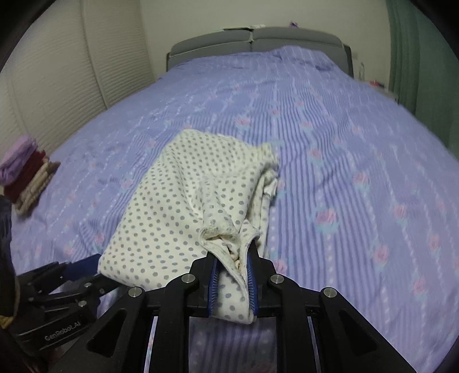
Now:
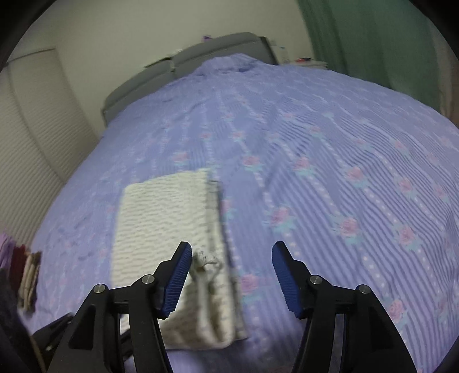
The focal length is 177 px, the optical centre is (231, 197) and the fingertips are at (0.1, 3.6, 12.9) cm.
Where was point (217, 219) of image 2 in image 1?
[266, 194]
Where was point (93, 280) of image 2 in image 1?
[107, 207]
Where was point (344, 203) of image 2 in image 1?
[384, 232]
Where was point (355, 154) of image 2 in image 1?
[404, 193]
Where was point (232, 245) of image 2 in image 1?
[272, 225]
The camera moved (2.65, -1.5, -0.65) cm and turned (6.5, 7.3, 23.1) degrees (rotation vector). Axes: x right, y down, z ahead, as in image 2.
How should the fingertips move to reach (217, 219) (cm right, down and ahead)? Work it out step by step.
In image 1: (266, 194)
Lens distortion: small
Corrected for the turn = (266, 194) rotated by (-6.5, -7.3, -23.1) degrees = (244, 205)
Disparity in x = 244 - 217 = 27 px
Pixels from centre = 244 - 231 = 13 px
Depth = (focal length · move right - pixels from centre · move ahead) / disparity = (177 · 2.65 - 13 · (-0.65)) / 27 = (469.05 - (-8.45)) / 27 = 477.5 / 27 = 17.7 cm
Right of the camera = (x - centre x) · depth / focal length = (217 - 231) · 17.7 / 177 = -1.4 cm
Down from the camera = (y - centre y) · depth / focal length = (219 - 197) · 17.7 / 177 = 2.2 cm
From the fingertips = (right, down, depth) - fingertips = (-1.4, 2.2, 17.7) - (0.1, 3.6, 12.9) = (-1.5, -1.4, 4.8) cm
If I closed now, would that point be between the fingertips? no
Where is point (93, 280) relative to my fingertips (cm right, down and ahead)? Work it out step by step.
In image 1: (107, 207)
Lens distortion: too large to triangulate
Depth by eye ≈ 17.2 cm
Right of the camera ≈ -19.5 cm
Down from the camera ≈ 11.6 cm
From the fingertips = (right, down, depth) - fingertips = (-19.5, 11.6, 17.2) - (0.1, 3.6, 12.9) = (-19.6, 8.0, 4.3) cm
If I closed now, would that point be between the fingertips? no
